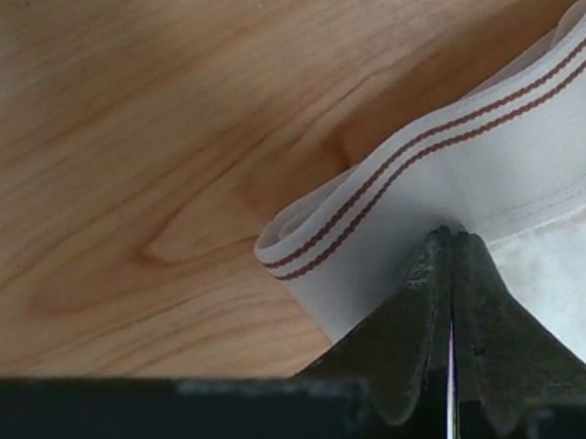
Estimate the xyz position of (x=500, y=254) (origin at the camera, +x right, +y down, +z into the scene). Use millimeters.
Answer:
(45, 8, 152)

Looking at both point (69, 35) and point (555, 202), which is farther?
point (555, 202)

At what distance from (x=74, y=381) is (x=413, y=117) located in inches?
4.39

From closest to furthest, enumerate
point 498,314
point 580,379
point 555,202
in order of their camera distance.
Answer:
point 580,379 → point 498,314 → point 555,202

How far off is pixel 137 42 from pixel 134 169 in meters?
0.023

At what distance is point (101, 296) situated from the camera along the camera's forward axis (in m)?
0.146

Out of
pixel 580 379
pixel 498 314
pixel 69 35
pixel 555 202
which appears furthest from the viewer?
pixel 555 202

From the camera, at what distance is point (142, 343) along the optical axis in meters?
0.153

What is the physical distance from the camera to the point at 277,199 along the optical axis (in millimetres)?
144

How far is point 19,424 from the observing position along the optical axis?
0.038 metres

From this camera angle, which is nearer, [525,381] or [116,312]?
[525,381]

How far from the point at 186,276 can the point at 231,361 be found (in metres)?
0.023

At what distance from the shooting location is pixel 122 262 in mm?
144

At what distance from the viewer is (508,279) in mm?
155

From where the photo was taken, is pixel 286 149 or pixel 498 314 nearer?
pixel 498 314

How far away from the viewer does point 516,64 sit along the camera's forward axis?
13.4 cm

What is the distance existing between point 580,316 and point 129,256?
0.100 m

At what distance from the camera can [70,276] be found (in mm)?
143

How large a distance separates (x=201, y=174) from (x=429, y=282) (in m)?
0.050

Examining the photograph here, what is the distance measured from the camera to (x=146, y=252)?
0.144 metres

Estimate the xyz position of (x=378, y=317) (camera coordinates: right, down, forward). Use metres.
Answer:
(0.012, 0.013, 0.099)

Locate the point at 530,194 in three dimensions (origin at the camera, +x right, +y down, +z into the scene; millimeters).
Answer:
(49, -5, 143)
